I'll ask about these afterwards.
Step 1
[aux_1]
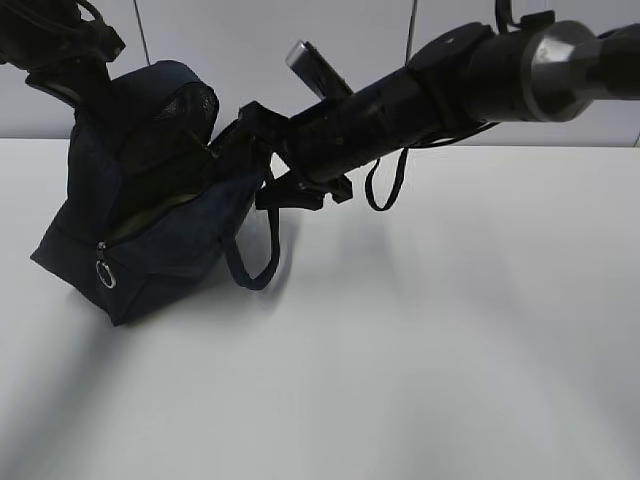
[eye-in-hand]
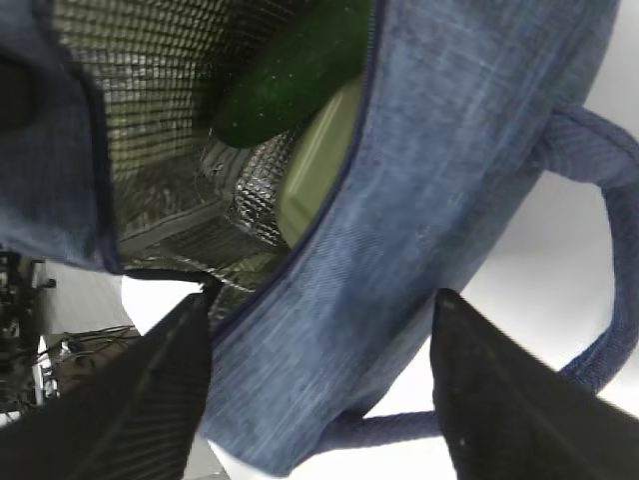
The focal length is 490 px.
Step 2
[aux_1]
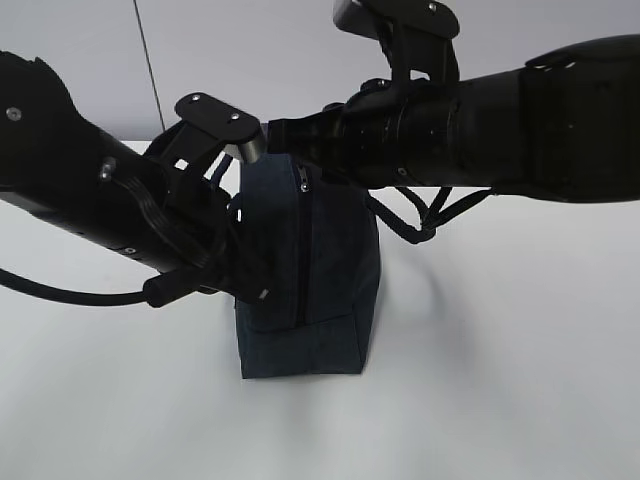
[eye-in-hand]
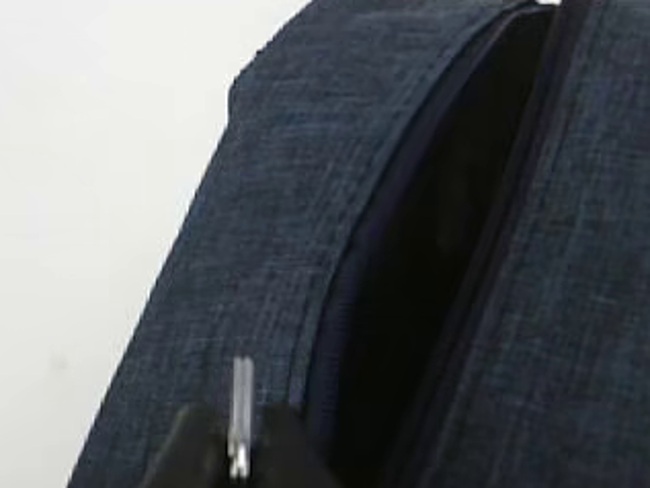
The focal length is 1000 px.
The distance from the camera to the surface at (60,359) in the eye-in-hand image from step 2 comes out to 451 mm.
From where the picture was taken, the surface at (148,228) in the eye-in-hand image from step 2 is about 481 mm away.
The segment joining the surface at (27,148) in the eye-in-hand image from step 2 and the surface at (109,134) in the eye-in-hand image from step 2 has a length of 51 mm.
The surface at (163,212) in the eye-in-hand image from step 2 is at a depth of 483 mm.
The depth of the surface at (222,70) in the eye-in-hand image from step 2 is 528 mm.
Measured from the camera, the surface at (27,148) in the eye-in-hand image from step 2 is 541 mm away.
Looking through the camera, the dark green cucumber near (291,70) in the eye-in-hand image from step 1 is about 231 mm away.
